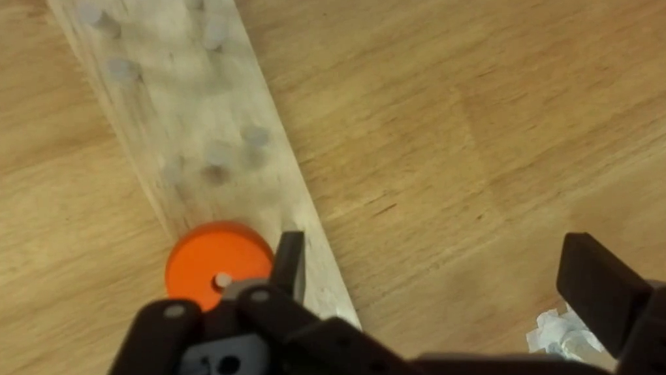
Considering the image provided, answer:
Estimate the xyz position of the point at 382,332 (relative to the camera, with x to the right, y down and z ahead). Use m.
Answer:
(0.023, 0.067, 0.219)

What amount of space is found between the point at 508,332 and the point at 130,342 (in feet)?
0.647

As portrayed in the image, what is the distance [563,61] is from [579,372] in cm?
16.7

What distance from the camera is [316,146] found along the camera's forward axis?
194 millimetres

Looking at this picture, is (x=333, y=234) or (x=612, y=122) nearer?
(x=333, y=234)

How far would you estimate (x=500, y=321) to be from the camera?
0.237 meters

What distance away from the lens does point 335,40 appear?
7.37 inches

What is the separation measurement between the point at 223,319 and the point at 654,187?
23.7cm

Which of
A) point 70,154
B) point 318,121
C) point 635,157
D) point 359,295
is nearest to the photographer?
point 70,154

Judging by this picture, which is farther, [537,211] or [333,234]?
[537,211]

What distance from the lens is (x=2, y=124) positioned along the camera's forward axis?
0.532 feet

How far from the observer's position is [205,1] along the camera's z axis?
164mm

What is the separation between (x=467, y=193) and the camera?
217mm

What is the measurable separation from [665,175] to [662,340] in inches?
7.69

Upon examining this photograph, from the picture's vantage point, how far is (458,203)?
217 millimetres

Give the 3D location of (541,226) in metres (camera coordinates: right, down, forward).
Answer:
(0.102, 0.019, 0.232)

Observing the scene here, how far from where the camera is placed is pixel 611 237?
0.246 metres

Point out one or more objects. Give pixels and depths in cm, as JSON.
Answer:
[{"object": "rack", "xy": [183, 110], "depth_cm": 16.7}]
